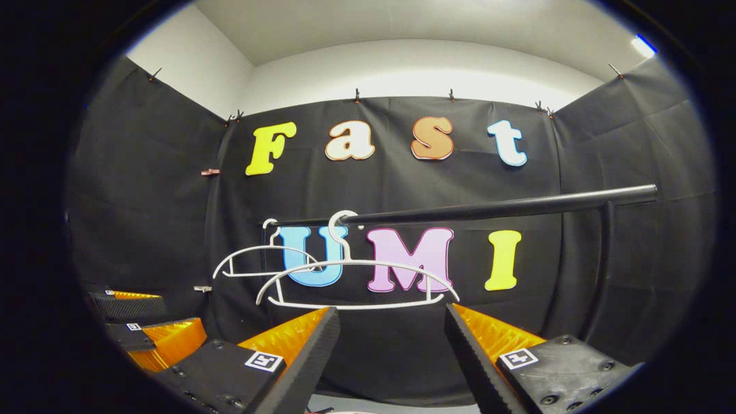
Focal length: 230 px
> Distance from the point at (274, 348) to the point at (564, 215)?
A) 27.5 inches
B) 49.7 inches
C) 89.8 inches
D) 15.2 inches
B
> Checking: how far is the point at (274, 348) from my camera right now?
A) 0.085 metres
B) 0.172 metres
A
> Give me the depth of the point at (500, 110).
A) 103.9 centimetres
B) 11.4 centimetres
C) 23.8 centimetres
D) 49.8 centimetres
A
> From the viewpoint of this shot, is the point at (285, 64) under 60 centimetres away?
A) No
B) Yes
A
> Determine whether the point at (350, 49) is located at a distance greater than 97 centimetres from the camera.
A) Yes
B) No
A
